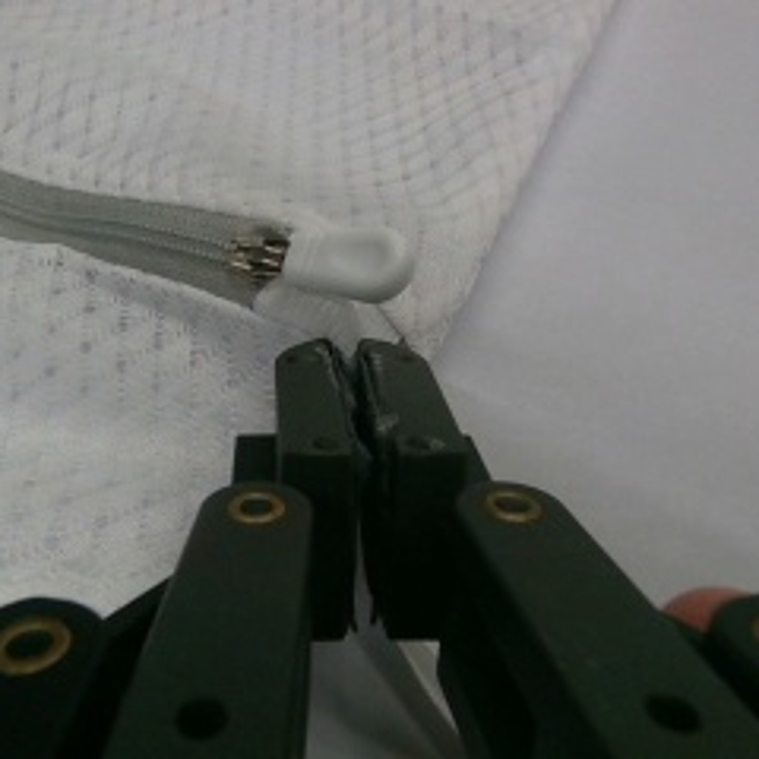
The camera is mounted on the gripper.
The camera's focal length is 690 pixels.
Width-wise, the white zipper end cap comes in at 10 mm.
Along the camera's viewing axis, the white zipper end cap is 99 mm out.
